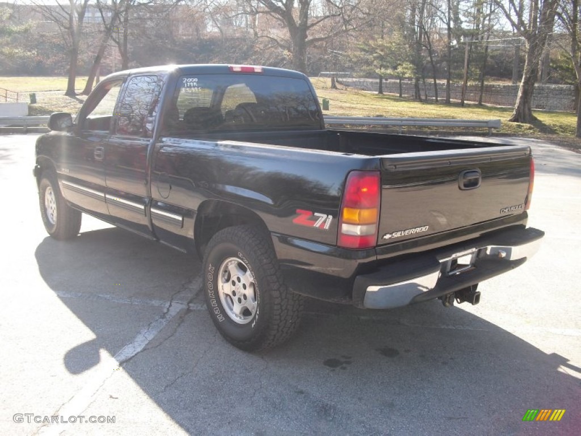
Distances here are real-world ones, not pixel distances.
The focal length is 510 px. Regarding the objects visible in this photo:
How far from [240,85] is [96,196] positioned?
1.80 meters

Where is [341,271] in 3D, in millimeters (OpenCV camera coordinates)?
(292, 301, 2893)

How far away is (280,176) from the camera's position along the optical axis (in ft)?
10.3

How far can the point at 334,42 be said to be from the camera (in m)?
26.2

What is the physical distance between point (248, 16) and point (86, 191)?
76.3 feet

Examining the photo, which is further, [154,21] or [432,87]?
[432,87]

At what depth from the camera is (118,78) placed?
16.1ft

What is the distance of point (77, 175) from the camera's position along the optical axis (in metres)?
5.29

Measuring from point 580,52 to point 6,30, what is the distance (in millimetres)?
29985

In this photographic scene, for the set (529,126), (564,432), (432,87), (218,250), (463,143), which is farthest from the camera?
(432,87)

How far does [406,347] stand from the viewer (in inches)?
145

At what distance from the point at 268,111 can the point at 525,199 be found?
2342 millimetres

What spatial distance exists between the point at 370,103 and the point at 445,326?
35.3 metres

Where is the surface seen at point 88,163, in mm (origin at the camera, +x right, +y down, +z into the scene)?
(-1997, -536, 5043)

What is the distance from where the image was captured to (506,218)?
371 centimetres

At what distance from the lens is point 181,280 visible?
4.93 metres

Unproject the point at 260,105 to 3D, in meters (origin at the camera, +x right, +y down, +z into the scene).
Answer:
(-0.28, -1.04, 4.72)

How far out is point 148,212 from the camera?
432 centimetres

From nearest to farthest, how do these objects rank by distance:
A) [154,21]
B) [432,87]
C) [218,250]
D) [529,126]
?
[218,250] → [529,126] → [154,21] → [432,87]

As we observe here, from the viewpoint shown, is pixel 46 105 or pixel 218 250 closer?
pixel 218 250

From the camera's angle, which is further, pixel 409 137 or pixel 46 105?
pixel 46 105

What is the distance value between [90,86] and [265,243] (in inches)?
1252

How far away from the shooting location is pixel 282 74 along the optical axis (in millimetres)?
4988
